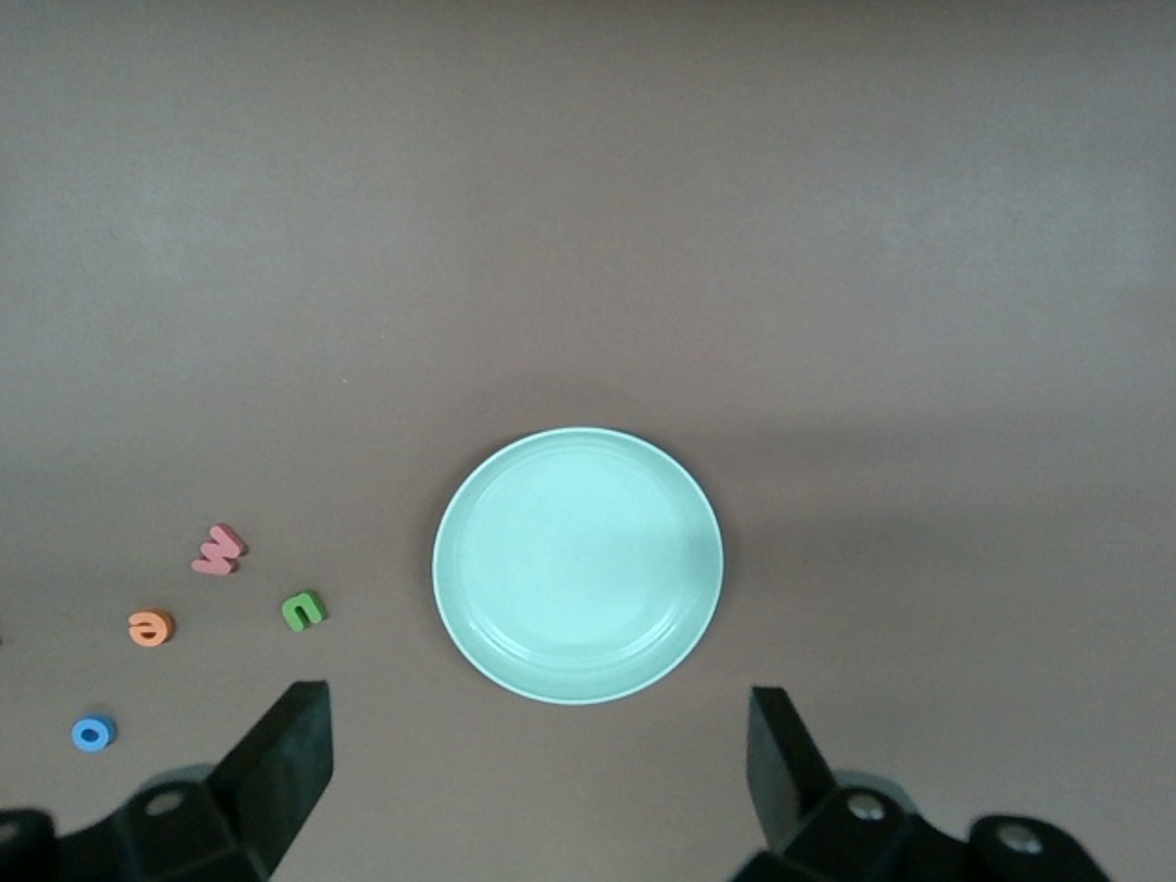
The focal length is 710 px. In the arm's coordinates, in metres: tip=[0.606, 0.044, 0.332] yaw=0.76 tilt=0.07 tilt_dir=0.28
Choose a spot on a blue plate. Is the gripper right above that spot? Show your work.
Blue plate: at (577, 552)
Spot straight below the gripper: (542, 460)
Offset right in the picture ~ 0.024 m
Offset up in the picture ~ -0.068 m
Picture right, in the arm's axes = (cos(yaw), sin(yaw)) = (cos(0.76), sin(0.76)) = (0.725, 0.689)
Picture up, in the arm's axes = (-sin(yaw), cos(yaw)) = (-0.689, 0.725)
Move = offset right * picture right + offset up * picture up = 0.024 * (0.725, 0.689) + (-0.068) * (-0.689, 0.725) = (0.064, -0.033) m
New position = tip + move = (0.606, 0.044) + (0.064, -0.033) = (0.670, 0.011) m
Length of the move = sqrt(0.064**2 + (-0.033)**2) = 0.072 m
Lined up (within 0.02 m)? 0.072 >= 0.02, so no
